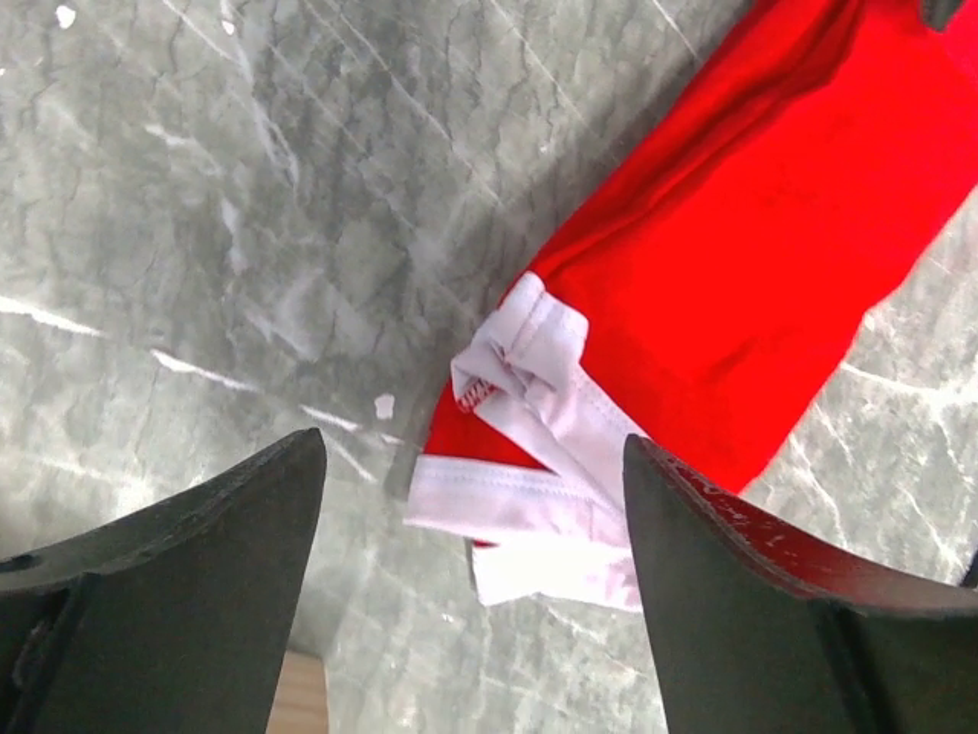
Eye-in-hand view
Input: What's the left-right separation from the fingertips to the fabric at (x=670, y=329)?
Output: 5.5 cm right
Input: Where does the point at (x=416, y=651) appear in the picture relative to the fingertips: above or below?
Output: below
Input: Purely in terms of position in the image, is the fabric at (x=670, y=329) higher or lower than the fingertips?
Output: higher
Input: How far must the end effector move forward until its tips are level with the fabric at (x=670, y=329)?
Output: 4.9 cm
